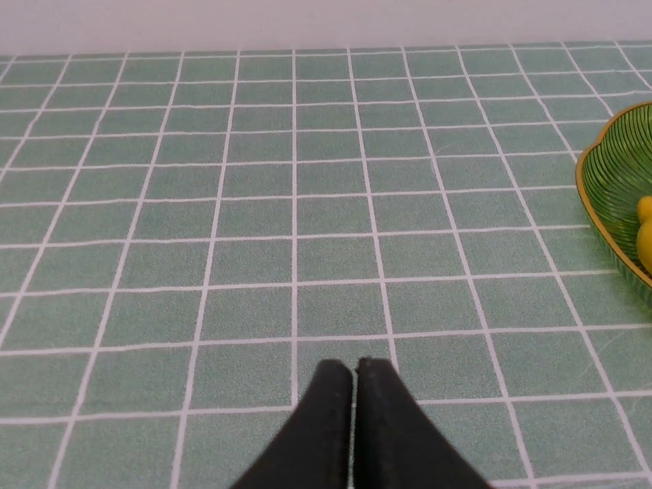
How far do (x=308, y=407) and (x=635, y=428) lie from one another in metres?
0.228

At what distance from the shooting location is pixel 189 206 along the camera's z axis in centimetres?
39.6

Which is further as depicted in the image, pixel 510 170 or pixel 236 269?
pixel 510 170

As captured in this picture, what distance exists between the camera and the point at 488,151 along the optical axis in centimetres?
44.4

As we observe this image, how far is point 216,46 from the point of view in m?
0.577

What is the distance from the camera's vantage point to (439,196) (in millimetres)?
402

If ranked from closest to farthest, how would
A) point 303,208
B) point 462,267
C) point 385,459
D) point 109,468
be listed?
point 385,459 → point 109,468 → point 462,267 → point 303,208

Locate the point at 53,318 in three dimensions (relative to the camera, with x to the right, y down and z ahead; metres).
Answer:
(-0.140, 0.038, 0.322)

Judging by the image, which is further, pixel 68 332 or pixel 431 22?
pixel 431 22

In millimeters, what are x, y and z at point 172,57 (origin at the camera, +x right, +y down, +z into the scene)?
(-140, -172, 570)

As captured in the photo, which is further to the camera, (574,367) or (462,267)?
(462,267)

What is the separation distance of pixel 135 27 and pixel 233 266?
12.60 inches

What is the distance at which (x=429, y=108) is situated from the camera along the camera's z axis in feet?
1.622

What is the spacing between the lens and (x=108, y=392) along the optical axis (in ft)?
0.936

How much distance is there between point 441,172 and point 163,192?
0.619ft

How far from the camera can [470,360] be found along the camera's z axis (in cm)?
29.7

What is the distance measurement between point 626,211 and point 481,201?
0.087 metres

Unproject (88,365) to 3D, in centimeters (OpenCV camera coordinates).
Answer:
(-11.4, 5.8, 29.8)

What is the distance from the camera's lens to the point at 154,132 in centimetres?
46.7

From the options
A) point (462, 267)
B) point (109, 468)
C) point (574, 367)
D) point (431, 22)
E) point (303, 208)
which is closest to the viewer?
point (109, 468)

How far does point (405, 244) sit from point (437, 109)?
17.2 cm

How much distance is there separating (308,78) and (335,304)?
0.275 m

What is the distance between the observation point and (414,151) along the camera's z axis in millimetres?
444
